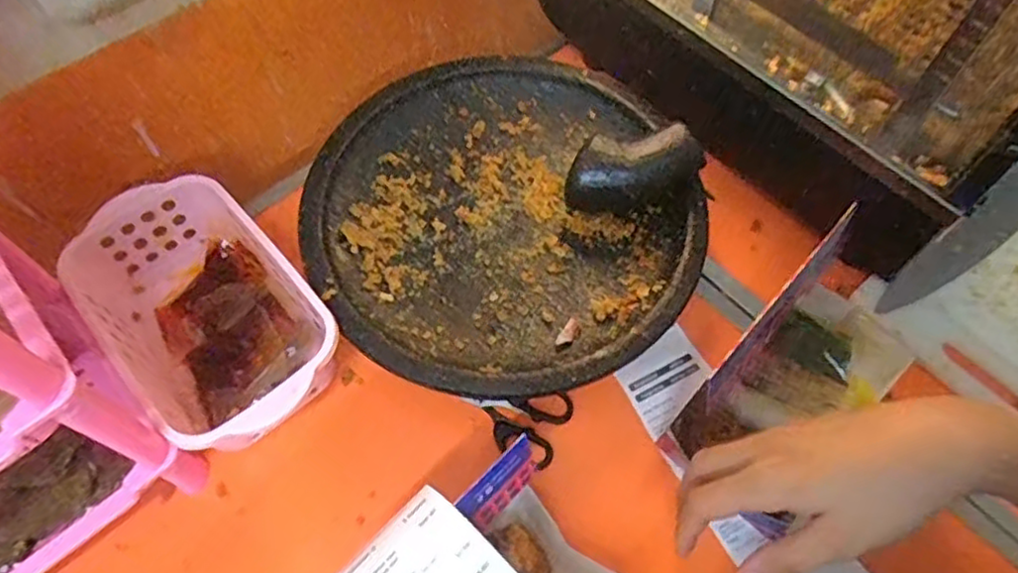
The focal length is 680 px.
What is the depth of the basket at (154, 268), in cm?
57.3
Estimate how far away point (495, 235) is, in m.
0.596
